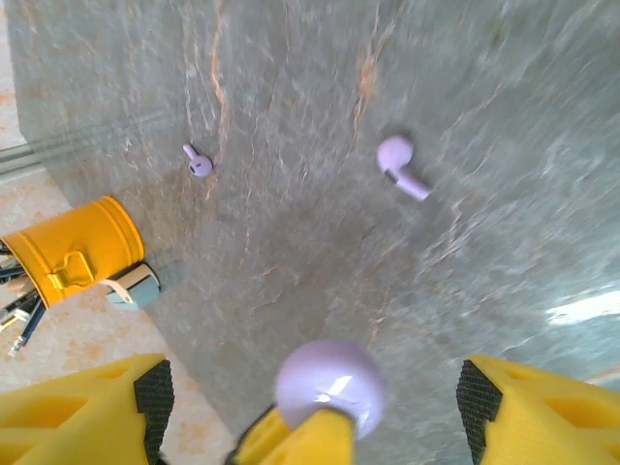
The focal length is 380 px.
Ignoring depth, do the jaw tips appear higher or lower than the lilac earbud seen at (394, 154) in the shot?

lower

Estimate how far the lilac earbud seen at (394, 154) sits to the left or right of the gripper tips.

36 millimeters to the right

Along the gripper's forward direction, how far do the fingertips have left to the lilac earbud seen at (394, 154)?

100 millimeters

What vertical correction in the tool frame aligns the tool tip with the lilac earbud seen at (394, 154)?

28 millimeters up

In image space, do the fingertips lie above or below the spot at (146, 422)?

above

